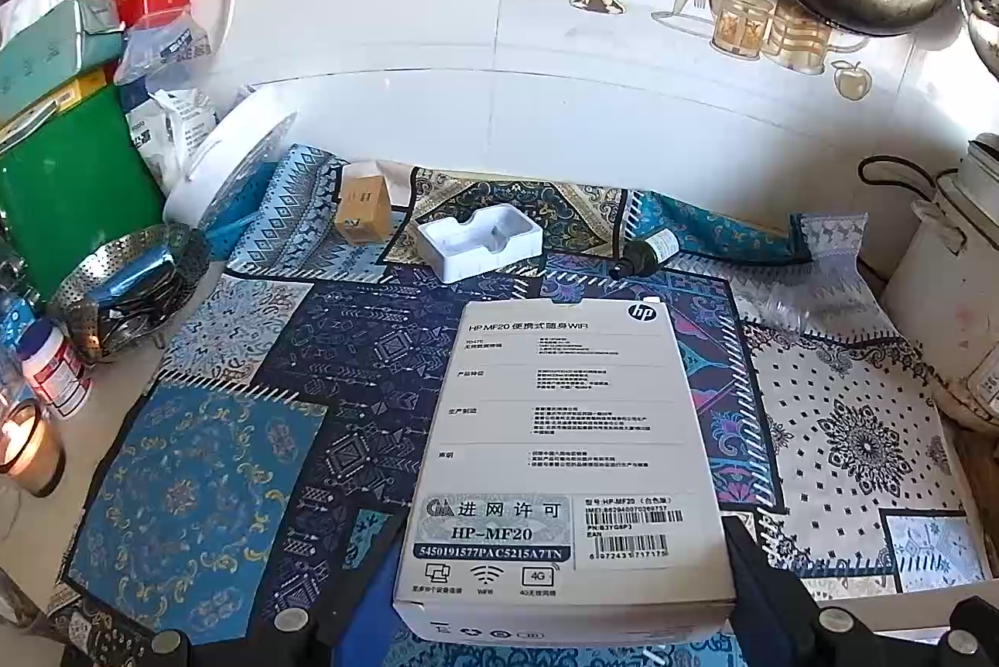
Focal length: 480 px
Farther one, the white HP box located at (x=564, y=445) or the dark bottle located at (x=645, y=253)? The dark bottle
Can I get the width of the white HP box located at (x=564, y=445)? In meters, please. Approx. 0.073m
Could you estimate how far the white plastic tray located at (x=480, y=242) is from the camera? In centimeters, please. Approx. 44.0cm
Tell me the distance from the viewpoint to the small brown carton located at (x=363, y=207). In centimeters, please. Approx. 39.2cm
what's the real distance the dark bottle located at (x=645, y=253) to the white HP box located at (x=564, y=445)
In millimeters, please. Approx. 355mm
